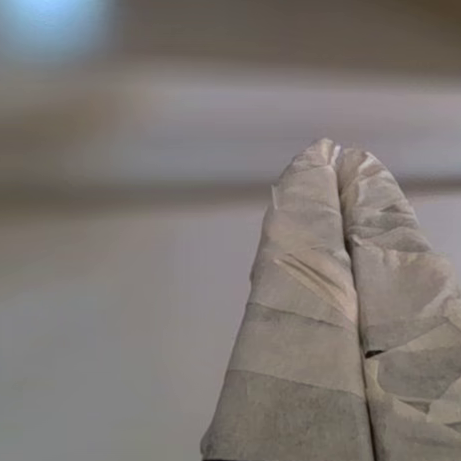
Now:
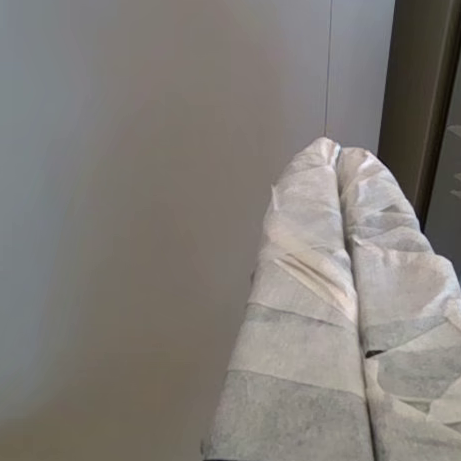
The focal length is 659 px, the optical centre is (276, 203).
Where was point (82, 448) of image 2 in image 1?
out of view
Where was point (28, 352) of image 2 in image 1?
out of view
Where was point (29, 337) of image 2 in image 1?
out of view
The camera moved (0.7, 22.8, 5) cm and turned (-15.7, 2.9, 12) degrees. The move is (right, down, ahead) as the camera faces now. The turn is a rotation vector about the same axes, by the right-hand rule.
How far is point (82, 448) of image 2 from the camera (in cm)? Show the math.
Match in image 1: out of view, so can't triangulate
Depth ≈ 49.3 cm
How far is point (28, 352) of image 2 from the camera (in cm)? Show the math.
Match in image 1: out of view, so can't triangulate
Depth ≈ 40.0 cm
